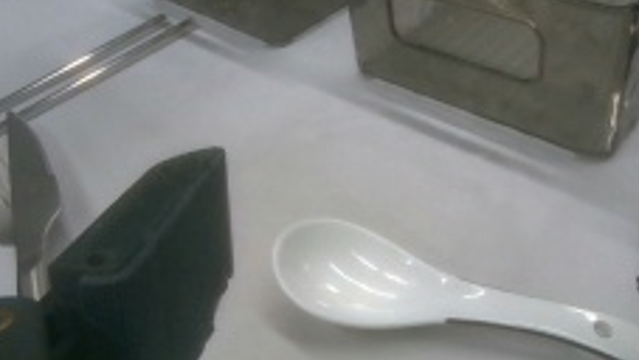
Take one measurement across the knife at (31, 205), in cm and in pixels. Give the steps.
Actual size: about 2.2 cm
Edges: (11, 207), (59, 204)
Size in the image = sqrt((59 - 11)^2 + (207 - 204)^2) = 48 px
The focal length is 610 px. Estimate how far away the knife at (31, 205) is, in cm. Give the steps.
Depth = focal length * actual size / size in the image = 610 * 2.2 / 48 = 28.0 cm
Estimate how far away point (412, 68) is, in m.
0.32
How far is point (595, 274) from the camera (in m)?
0.23
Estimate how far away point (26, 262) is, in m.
0.24
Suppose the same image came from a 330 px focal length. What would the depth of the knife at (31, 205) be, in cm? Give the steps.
Depth = focal length * actual size / size in the image = 330 * 2.2 / 48 = 15.1 cm
